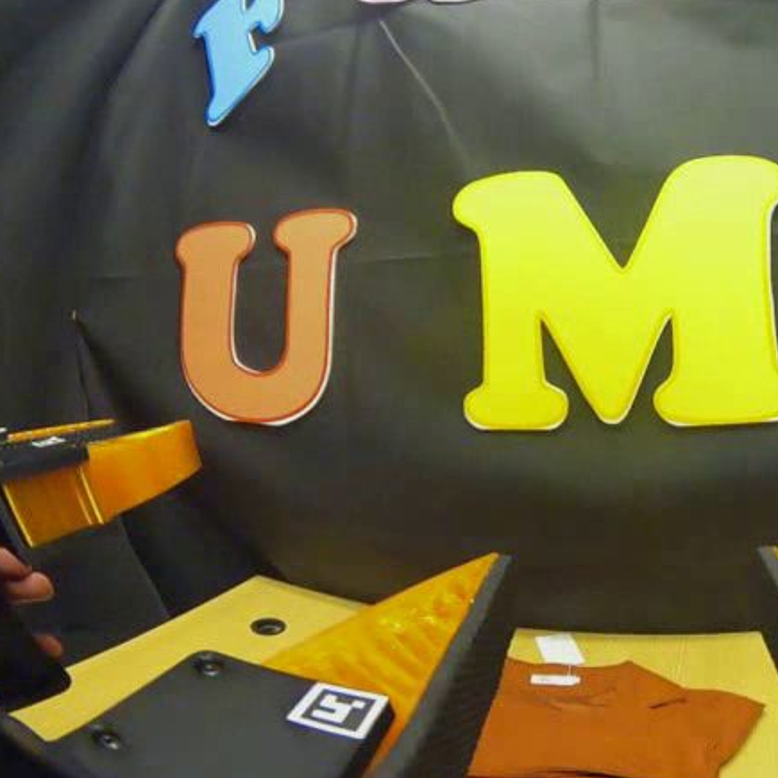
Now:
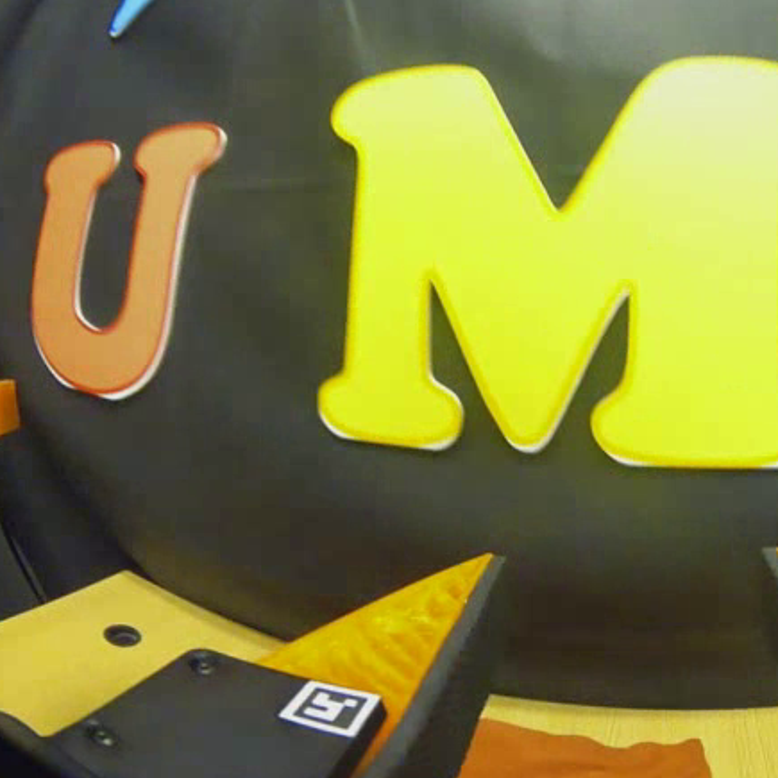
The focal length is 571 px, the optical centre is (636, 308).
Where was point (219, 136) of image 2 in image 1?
[351, 220]
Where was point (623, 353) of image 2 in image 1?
[670, 354]
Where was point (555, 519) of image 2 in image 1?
[632, 471]
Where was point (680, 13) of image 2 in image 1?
[688, 114]
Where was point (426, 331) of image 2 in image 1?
[540, 352]
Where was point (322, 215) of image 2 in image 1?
[452, 278]
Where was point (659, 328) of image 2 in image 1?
[691, 338]
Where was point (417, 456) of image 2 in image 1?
[538, 436]
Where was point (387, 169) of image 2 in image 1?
[501, 247]
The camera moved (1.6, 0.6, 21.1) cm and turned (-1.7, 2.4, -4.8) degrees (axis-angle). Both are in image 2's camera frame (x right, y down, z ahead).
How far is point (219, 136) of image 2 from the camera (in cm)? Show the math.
In image 1: (351, 220)
Lens distortion: too large to triangulate
Depth: about 39.3 cm
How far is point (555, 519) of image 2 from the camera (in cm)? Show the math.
In image 1: (632, 471)
Lens distortion: too large to triangulate
Depth: about 36.9 cm
